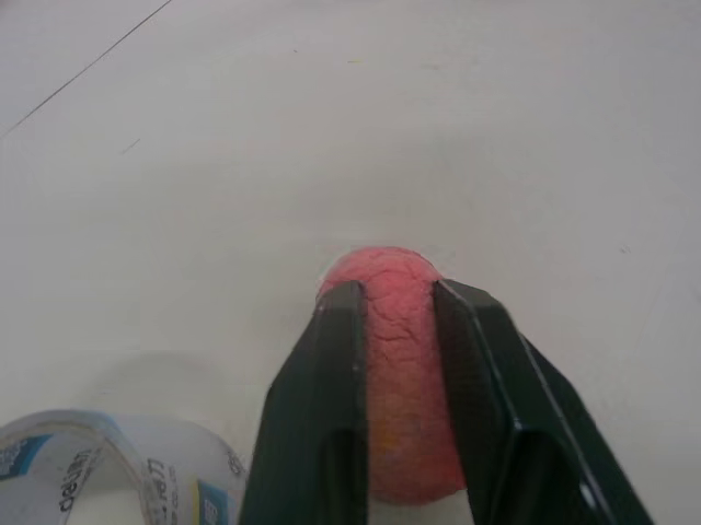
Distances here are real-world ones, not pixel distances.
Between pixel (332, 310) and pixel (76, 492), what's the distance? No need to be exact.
0.11 m
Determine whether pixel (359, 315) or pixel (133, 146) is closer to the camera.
pixel (359, 315)
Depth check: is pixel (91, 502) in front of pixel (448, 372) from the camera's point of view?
no
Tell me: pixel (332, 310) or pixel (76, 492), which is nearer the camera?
pixel (332, 310)
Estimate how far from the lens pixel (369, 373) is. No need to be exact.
0.08 m
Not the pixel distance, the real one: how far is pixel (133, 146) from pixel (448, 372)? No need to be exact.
0.21 m
